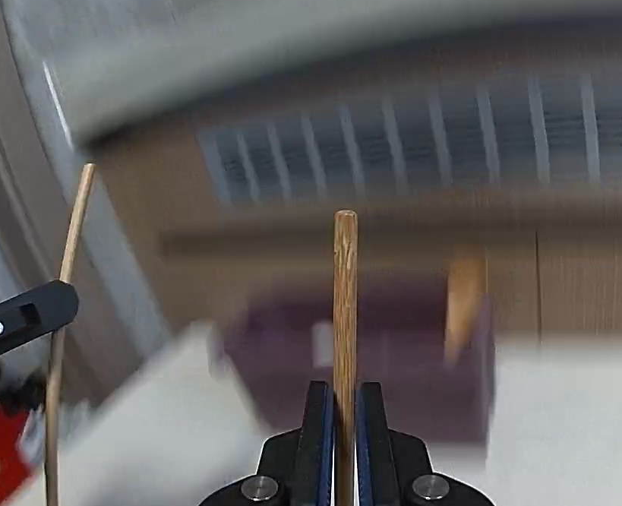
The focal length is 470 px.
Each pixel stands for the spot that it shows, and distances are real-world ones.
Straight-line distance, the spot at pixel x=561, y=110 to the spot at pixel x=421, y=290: 6 inches.
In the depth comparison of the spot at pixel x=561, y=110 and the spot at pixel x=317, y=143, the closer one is the spot at pixel x=561, y=110.
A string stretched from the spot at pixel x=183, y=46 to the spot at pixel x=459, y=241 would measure 11 inches.
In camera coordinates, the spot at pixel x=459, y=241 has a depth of 14 inches.
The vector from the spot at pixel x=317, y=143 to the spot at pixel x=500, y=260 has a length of 7 inches.
